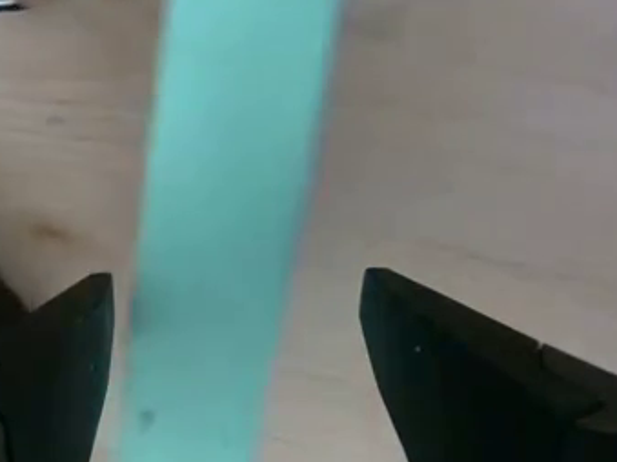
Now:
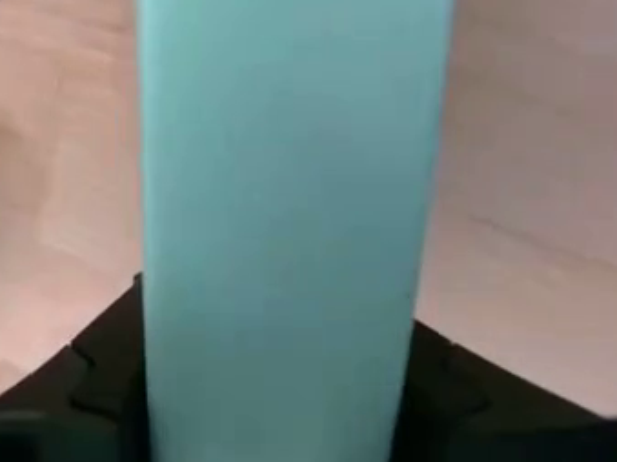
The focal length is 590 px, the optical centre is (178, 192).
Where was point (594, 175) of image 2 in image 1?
[547, 217]
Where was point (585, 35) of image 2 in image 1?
[523, 123]
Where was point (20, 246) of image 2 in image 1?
hidden
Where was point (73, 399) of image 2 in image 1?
on the gripper
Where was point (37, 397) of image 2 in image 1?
on the gripper
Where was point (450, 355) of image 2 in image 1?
on the gripper
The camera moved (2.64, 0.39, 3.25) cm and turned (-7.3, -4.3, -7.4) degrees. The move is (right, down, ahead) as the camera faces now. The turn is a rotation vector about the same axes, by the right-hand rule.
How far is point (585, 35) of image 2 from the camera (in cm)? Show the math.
Match in image 1: (523, 123)
Lens distortion: small
Corrected for the turn = (523, 123) rotated by (7.3, 4.3, 7.4) degrees = (604, 92)
Shift in y = 92 − 35 = 57 px
Pixels from centre = 92 − 192 = -100 px
Depth = (focal length × move down − pixels from centre × move ahead) ÷ shift = (590 × 0.39 − (-100) × 3.25) ÷ 57 = (230.1 − (-325)) ÷ 57 = 555.1 ÷ 57 = 9.7 cm
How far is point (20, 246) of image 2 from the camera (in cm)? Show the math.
Match in image 1: hidden, so can't triangulate
Estimated depth ≈ 15.1 cm
